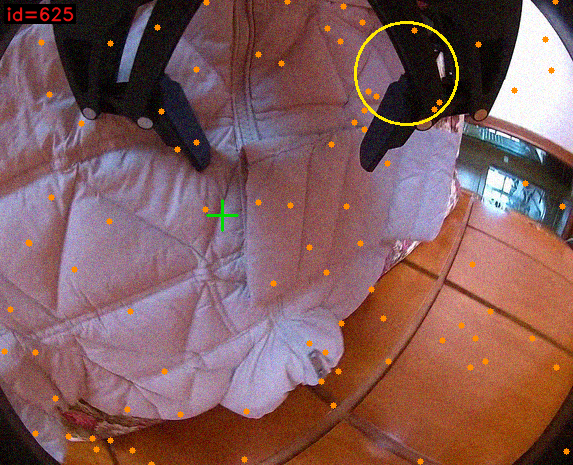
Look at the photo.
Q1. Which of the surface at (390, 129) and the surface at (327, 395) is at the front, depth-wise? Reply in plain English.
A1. The nearer to the camera, of the surface at (390, 129) and the surface at (327, 395), is the surface at (390, 129).

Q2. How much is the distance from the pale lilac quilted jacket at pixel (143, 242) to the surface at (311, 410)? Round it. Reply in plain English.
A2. The real-world distance between the pale lilac quilted jacket at pixel (143, 242) and the surface at (311, 410) is approximately 36 centimetres.

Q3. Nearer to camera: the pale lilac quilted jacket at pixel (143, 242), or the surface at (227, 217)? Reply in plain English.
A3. Comparing the pale lilac quilted jacket at pixel (143, 242) and the surface at (227, 217), the smaller distance from the camera belongs to the pale lilac quilted jacket at pixel (143, 242).

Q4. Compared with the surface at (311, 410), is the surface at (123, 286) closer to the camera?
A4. yes

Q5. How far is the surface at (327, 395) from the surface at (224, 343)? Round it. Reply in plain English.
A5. The vector from the surface at (327, 395) to the surface at (224, 343) has a length of 26 centimetres.

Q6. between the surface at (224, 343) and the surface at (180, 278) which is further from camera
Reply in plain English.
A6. When the surface at (224, 343) and the surface at (180, 278) are compared by camera distance, the farther is the surface at (224, 343).

